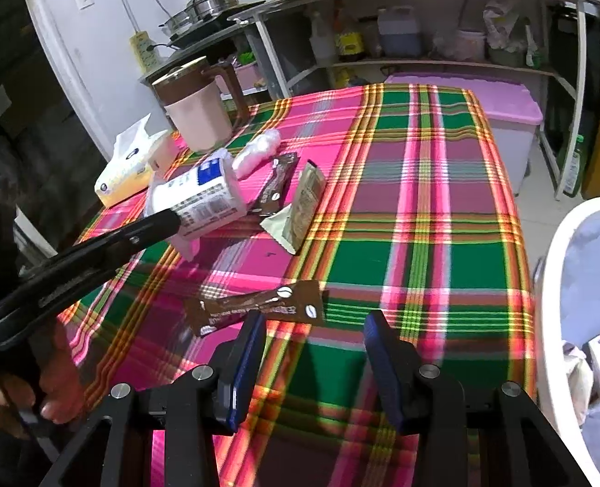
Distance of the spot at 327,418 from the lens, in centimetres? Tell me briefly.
Close to 12.2cm.
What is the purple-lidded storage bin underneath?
It is under the shelf at the back of the room.
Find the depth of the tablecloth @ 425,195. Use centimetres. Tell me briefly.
20.0cm from the camera.
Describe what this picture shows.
Black gripper jaws face a table with a brown packet, other wrappers, a pack of tissues and a lidded jug on it, while another black tool holds a white container at the left.
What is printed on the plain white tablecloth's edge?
The tablecloth isn't plain white; it has a colourful plaid pattern.
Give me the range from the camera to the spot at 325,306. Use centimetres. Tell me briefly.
Around 16.7cm.
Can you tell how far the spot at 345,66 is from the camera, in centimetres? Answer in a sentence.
Its depth is about 107.4cm.
